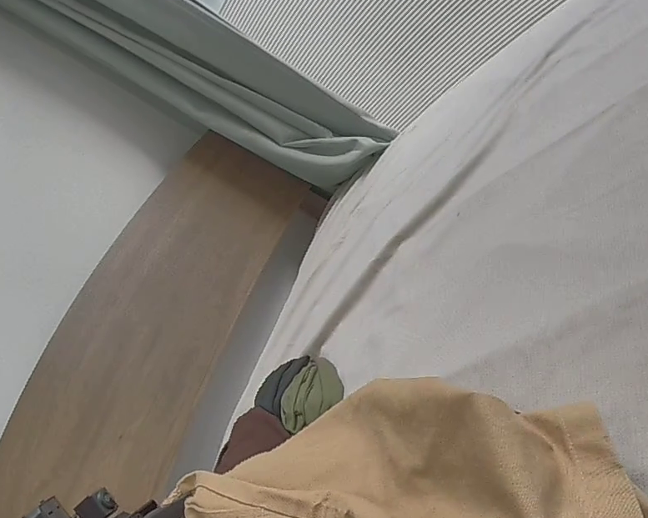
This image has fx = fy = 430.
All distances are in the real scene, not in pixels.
What's the straight distance from pixel 371,506 over to pixel 216,339?
Roughly 100.9 centimeters.
Find the depth of pixel 371,506.
Roughly 22.3 centimeters.
Work out which of pixel 236,47 and pixel 323,429 is closer to the camera.
Pixel 323,429.
Let me know how far beyond pixel 264,474 pixel 503,223 sits along the viewing direction.
Roughly 10.4 centimeters.
Estimate how far from the lens pixel 216,339 is.
Roughly 118.1 centimeters.
what is distance of pixel 207,168 to the camera
Roughly 144.5 centimeters.
Based on this photo, what's the distance between pixel 323,429 and pixel 264,474?
Roughly 6.2 centimeters.
